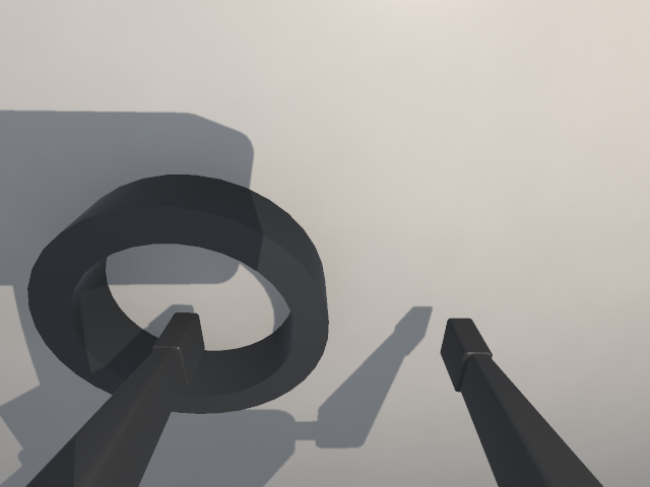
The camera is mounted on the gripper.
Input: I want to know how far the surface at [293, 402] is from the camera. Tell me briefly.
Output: I'd estimate 0.189 metres.
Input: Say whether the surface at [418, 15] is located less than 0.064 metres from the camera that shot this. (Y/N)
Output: N
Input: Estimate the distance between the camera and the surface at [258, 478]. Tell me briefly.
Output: 0.234 metres.
